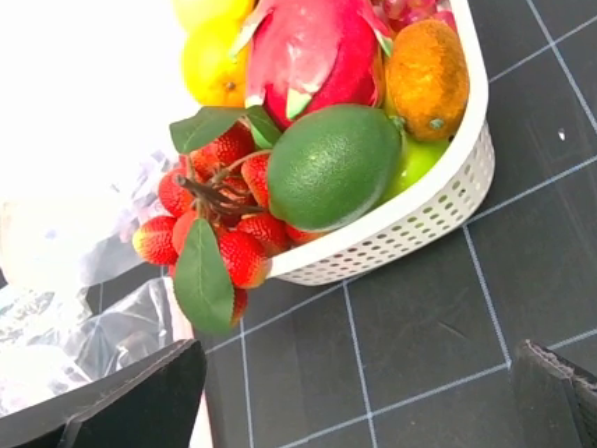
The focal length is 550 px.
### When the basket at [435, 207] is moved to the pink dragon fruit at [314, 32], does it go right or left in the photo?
Left

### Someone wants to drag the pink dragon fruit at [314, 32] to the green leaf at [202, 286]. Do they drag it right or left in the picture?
Left

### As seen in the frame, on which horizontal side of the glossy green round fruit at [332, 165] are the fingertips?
Right

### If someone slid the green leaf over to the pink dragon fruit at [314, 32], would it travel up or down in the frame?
Up

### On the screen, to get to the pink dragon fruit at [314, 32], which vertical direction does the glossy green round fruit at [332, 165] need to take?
Up

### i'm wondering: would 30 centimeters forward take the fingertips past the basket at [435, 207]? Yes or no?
Yes

